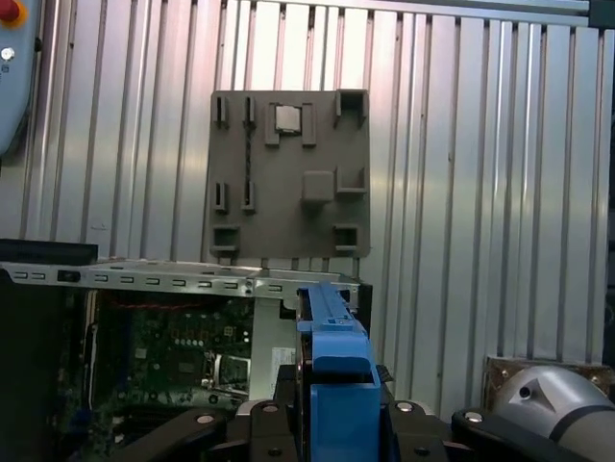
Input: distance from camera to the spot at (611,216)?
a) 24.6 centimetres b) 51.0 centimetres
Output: b) 51.0 centimetres
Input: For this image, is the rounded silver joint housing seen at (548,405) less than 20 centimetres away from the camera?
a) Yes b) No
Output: b) No
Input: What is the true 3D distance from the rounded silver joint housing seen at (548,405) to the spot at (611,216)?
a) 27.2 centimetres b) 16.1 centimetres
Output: a) 27.2 centimetres
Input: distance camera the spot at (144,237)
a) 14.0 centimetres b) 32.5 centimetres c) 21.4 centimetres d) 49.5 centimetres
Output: d) 49.5 centimetres
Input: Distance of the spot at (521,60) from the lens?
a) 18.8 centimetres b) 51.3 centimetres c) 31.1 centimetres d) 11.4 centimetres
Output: b) 51.3 centimetres
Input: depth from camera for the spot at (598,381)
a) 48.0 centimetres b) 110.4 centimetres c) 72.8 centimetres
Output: a) 48.0 centimetres
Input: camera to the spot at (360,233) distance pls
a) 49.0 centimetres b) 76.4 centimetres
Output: a) 49.0 centimetres
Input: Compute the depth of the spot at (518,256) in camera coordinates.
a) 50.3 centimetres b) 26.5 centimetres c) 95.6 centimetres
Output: a) 50.3 centimetres
